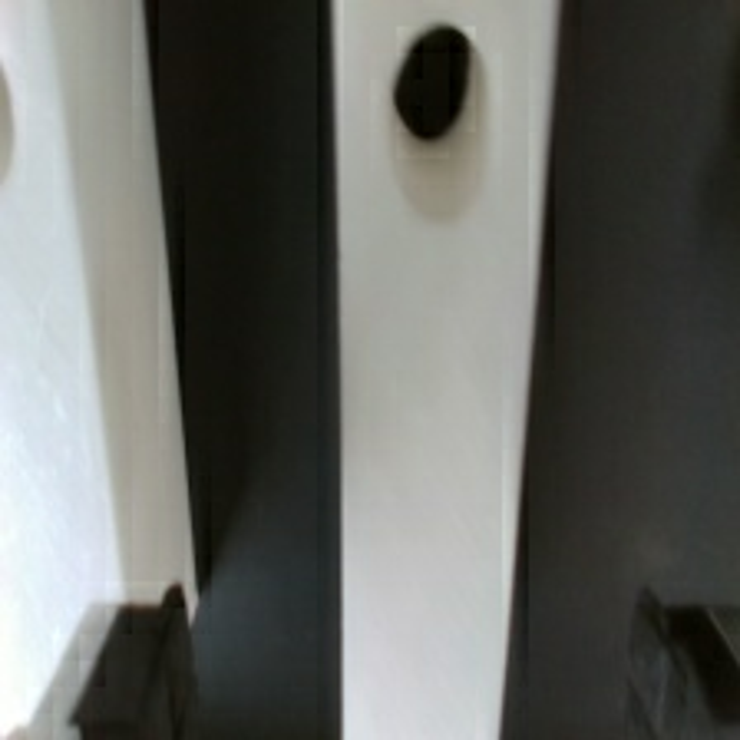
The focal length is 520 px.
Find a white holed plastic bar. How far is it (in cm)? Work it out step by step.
Position in the image: (441, 239)
Endpoints: (341, 370), (530, 370)
Size in the image = 530 - 341 = 189 px
True size ≈ 3.1 cm
Depth = focal length · true size / size in the image = 520 · 3.1 / 189 = 8.5 cm
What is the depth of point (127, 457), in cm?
10.2
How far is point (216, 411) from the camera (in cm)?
11.9
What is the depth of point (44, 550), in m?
0.10
